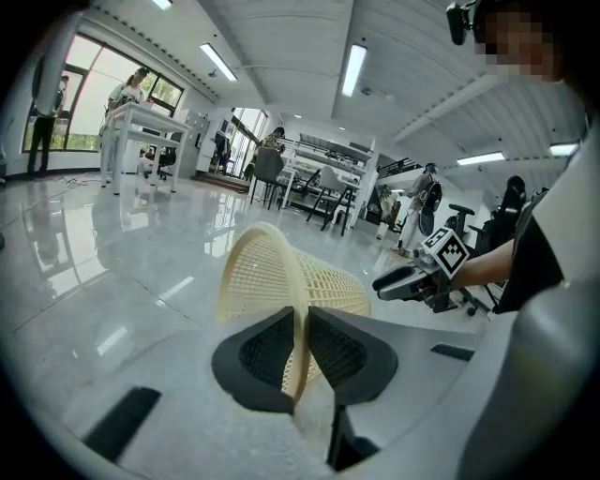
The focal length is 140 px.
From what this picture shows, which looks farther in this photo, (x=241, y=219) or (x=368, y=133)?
(x=368, y=133)

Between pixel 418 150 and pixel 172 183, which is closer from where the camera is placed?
pixel 172 183

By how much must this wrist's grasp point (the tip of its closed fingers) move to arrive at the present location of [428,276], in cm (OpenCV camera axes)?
(22.4, 1.6, 8.8)

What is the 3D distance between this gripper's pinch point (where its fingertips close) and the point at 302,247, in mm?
874

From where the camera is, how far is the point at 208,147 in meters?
3.535

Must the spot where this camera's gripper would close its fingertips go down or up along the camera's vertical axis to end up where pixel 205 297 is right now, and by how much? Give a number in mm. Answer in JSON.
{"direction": "down", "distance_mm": 113}

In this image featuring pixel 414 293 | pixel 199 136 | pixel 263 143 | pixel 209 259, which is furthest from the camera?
pixel 199 136

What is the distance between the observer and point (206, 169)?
3887 millimetres

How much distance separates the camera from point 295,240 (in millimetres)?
1080

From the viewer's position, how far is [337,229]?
7.769 feet

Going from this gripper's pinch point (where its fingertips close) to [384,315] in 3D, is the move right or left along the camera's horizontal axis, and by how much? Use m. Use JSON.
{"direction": "right", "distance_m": 0.348}

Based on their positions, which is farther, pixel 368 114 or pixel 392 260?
pixel 368 114

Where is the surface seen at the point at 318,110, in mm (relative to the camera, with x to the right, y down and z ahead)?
(522, -3577, 3157)

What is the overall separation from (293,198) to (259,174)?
1602mm

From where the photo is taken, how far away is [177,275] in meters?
0.358

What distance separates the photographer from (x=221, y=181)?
3585 mm

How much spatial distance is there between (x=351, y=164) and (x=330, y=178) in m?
1.913

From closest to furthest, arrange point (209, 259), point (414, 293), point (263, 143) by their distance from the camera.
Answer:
point (414, 293)
point (209, 259)
point (263, 143)

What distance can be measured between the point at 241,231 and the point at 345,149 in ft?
11.314

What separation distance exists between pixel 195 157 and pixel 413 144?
6.361 meters

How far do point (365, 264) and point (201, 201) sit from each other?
172.8 centimetres

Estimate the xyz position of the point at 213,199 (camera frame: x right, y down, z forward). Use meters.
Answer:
(-1.098, -0.490, 1.609)

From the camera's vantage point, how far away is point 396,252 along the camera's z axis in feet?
6.876

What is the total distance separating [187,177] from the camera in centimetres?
331.9

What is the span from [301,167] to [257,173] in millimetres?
1711

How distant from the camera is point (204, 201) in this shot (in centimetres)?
138.8

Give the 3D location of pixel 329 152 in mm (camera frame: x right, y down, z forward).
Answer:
(741, -2122, 3170)
